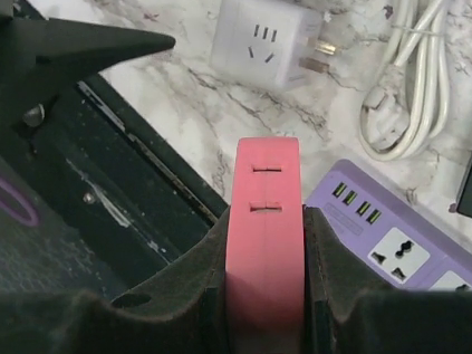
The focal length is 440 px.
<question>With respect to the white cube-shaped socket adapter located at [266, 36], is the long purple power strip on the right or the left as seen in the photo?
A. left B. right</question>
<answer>B. right</answer>
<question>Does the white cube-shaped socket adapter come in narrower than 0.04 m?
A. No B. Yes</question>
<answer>A. No</answer>
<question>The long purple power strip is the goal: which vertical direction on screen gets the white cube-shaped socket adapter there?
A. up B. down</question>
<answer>B. down</answer>
